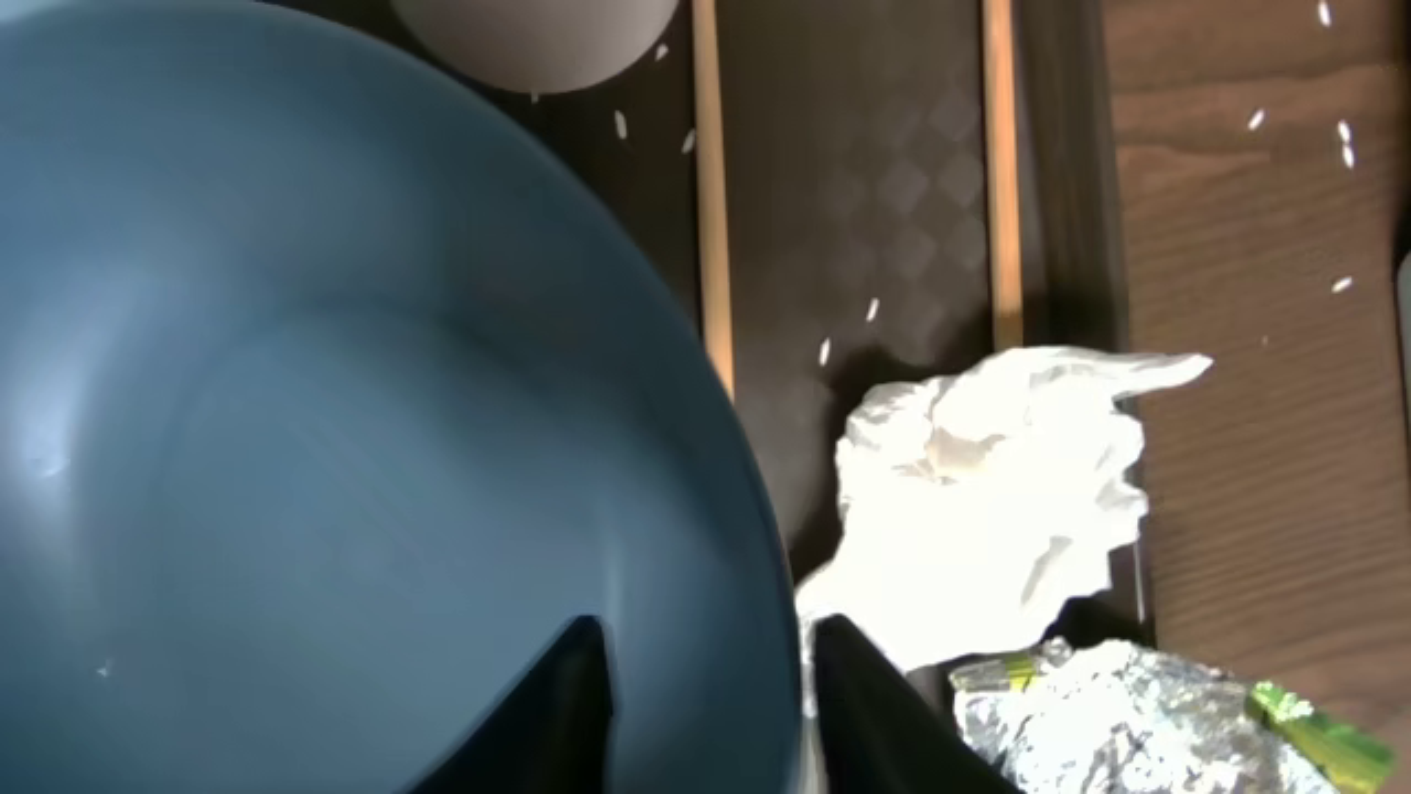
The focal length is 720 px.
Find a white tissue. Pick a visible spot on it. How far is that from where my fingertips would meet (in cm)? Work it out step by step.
Where the fingertips would meet: pixel (703, 652), depth ≈ 9.5 cm
White tissue: pixel (993, 503), depth ≈ 17.9 cm
Forward = object depth - fingertip depth = 17.9 - 9.5 = 8.4 cm
Right of the fingertips ≈ 7.2 cm
Down from the fingertips ≈ -0.7 cm
Total distance = sqrt(forward^2 + right^2 + down^2) = sqrt(8.4^2 + 7.2^2 + (-0.7)^2) = 11.1 cm
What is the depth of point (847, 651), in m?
0.080
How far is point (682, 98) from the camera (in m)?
0.182
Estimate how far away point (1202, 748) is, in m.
0.180
